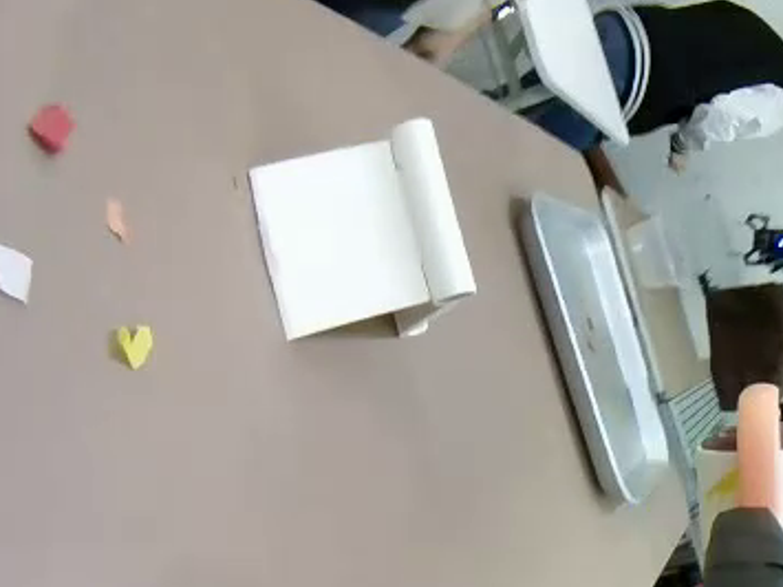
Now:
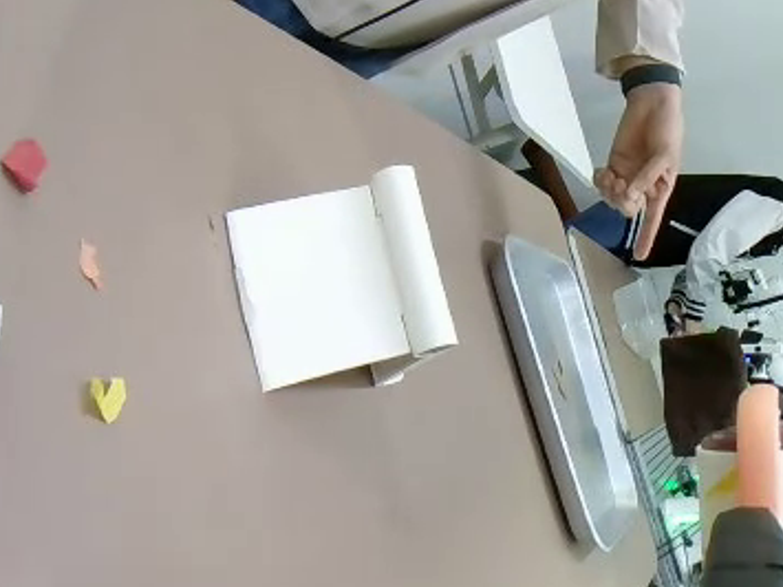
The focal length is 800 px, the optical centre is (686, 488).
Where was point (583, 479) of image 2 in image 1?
[612, 434]
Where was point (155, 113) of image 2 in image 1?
[178, 77]
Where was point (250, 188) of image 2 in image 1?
[273, 147]
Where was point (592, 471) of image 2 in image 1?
[621, 426]
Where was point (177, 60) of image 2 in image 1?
[199, 26]
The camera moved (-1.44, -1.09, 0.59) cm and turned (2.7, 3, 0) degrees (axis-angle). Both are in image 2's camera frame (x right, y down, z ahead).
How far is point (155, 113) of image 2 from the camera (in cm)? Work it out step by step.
In image 1: (178, 77)
Lens distortion: too large to triangulate
Estimated depth ~ 30.7 cm
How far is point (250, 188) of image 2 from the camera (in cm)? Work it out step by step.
In image 1: (273, 147)
Lens distortion: too large to triangulate
Estimated depth ~ 39.1 cm
